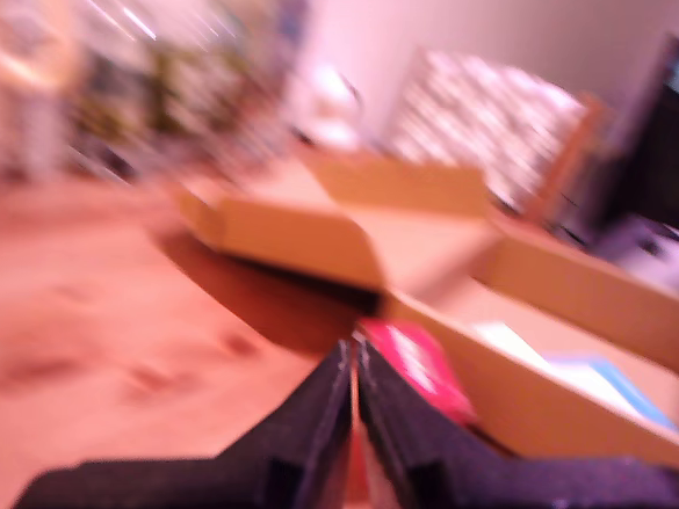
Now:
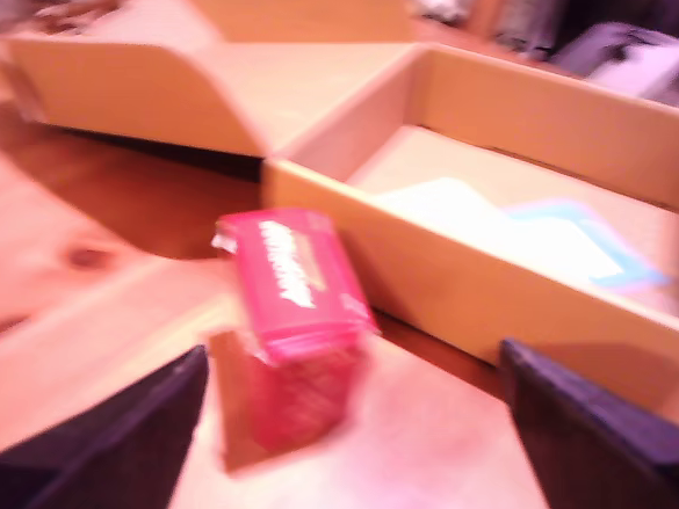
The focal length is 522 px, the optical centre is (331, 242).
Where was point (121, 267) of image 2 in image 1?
[265, 358]
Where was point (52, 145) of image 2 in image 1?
[214, 262]
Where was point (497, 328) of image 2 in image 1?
[557, 440]
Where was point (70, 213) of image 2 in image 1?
[230, 313]
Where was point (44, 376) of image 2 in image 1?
[225, 422]
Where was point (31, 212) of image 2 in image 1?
[204, 308]
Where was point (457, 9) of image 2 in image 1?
[511, 200]
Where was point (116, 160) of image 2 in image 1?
[259, 279]
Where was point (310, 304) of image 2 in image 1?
[435, 391]
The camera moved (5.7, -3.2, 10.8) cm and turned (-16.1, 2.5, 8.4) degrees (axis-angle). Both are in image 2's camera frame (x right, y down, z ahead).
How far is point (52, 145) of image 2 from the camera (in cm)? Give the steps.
Same point in image 1: (214, 262)
Lens distortion: small
With the camera's turn undone = (214, 262) rotated by (16.1, -2.5, -8.4) degrees = (180, 132)
Disparity in x = 180 - 52 = 128 px
Pixels from centre = 180 - 331 = -151 px
Depth = (focal length · move right - pixels from centre · move ahead) / disparity = (522 · 5.7 - (-151) · 10.8) / 128 = (2975.4 - (-1630.8)) / 128 = 4606.2 / 128 = 36.0 cm
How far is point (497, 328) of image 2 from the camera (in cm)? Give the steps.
Same point in image 1: (557, 440)
Lens distortion: small
With the camera's turn undone = (557, 440) rotated by (16.1, -2.5, -8.4) degrees = (533, 253)
Disparity in y = 253 - 328 = -75 px
Pixels from centre = 253 - 242 = 11 px
Depth = (focal length · move down - pixels from centre · move ahead) / disparity = (522 · (-3.2) - 11 · 10.8) / (-75) = (-1670.4 - 118.8) / (-75) = -1789.2 / (-75) = 23.9 cm
